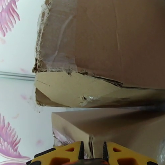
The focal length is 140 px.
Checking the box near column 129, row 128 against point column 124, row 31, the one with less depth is point column 124, row 31.
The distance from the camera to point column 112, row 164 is 2.4 inches.
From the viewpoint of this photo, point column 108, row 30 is 4.5 inches away.
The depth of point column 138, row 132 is 5.9 inches.
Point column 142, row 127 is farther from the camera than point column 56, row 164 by 3.3 inches.
